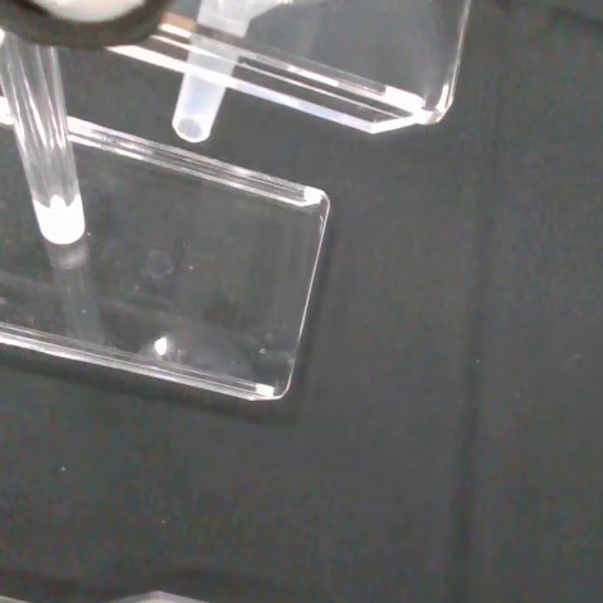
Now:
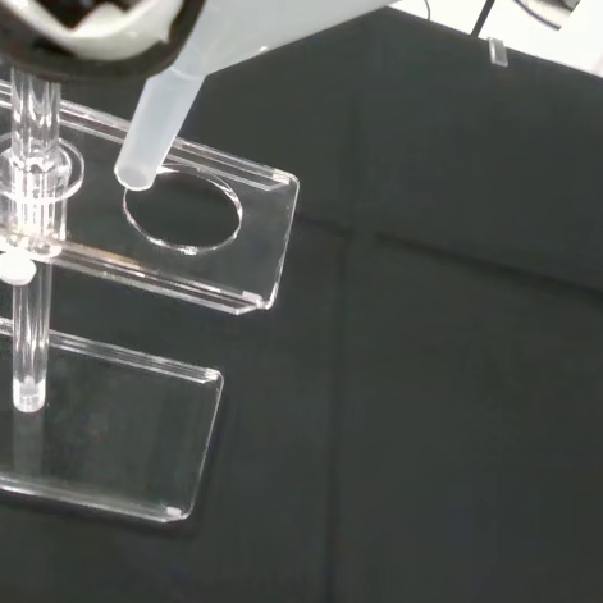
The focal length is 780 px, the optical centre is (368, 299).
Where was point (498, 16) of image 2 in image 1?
out of view
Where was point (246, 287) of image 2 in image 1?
[387, 80]
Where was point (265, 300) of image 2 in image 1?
[431, 108]
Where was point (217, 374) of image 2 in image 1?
[320, 195]
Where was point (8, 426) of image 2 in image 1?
[39, 263]
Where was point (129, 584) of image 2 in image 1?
[207, 484]
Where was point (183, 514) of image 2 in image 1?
[277, 392]
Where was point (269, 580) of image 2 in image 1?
[391, 482]
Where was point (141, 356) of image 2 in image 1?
[216, 166]
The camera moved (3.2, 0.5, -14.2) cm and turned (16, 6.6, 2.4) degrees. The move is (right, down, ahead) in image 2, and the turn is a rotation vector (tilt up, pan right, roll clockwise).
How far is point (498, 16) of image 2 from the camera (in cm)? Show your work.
In image 1: out of view, so can't triangulate
Depth ≈ 228.1 cm
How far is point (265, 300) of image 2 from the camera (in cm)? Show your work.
In image 1: (431, 108)
Lens distortion: small
Without the rotation = (431, 108) rotated by (-16, -6.6, -2.4) degrees = (337, 329)
Disparity in x = 337 − 265 = 72 px
Pixels from centre = 337 − 368 = -31 px
Depth = (focal length × move right − pixels from centre × move ahead) / disparity = (780 × 3.2 − (-31) × (-14.2)) / 72 = (2496 − 440.2) / 72 = 2055.8 / 72 = 28.6 cm
